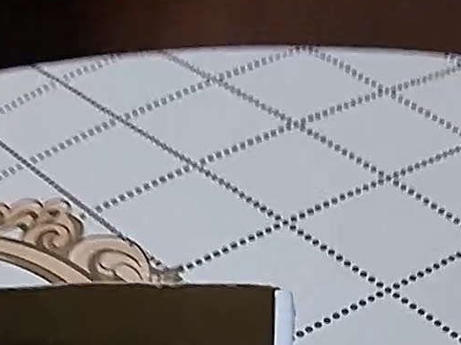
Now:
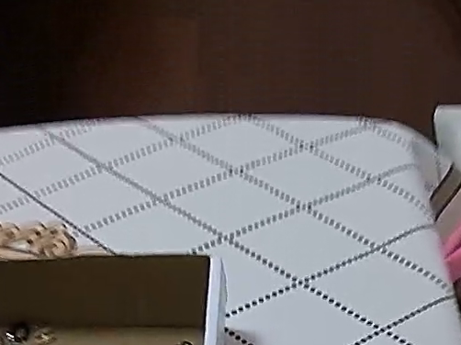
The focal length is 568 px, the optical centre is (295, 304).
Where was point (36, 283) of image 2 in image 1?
[24, 313]
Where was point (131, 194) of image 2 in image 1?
[157, 159]
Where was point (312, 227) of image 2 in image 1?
[400, 207]
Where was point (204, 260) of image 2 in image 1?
[268, 291]
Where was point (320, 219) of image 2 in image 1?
[409, 196]
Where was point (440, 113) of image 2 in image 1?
out of view
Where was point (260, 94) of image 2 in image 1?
[304, 8]
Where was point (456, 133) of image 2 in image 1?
out of view
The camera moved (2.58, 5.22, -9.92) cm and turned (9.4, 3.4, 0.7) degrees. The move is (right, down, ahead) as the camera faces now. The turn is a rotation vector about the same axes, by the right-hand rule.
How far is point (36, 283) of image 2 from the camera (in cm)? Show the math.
Match in image 1: (24, 313)
Lens distortion: too large to triangulate
Depth by eye ≈ 30.6 cm
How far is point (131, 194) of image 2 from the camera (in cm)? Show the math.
Match in image 1: (157, 159)
Lens distortion: too large to triangulate
Depth by eye ≈ 41.1 cm
